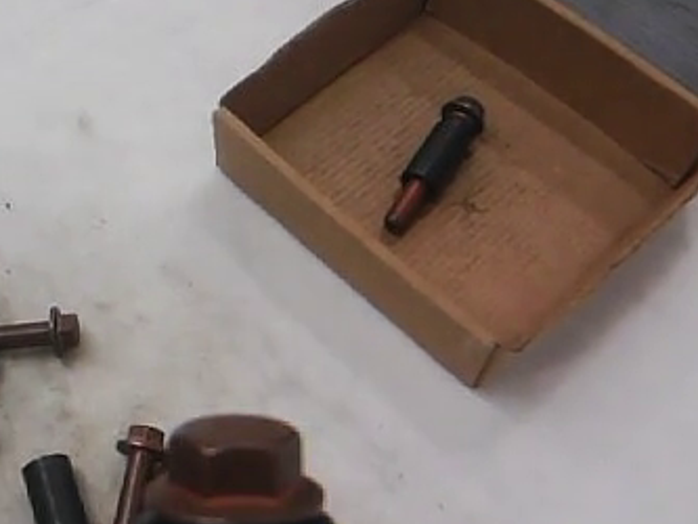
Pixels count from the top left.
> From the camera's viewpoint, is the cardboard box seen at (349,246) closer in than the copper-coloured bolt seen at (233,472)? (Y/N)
N
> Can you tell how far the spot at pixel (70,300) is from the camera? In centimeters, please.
41.4 cm
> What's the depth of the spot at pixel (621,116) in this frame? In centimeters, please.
48.2 cm
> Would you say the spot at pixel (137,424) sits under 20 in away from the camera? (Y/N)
Y
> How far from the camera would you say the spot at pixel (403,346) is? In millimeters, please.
425 mm
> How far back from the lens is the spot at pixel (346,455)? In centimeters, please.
39.6 cm
